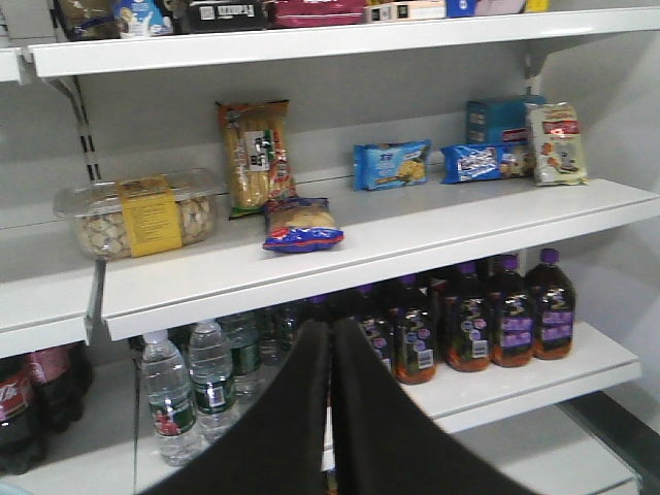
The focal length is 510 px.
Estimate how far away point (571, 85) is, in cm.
121.0
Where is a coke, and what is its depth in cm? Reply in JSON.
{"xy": [22, 433], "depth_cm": 76.2}
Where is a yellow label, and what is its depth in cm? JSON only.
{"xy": [150, 208], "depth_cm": 73.2}
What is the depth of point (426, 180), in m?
1.035
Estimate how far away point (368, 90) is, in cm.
100.8
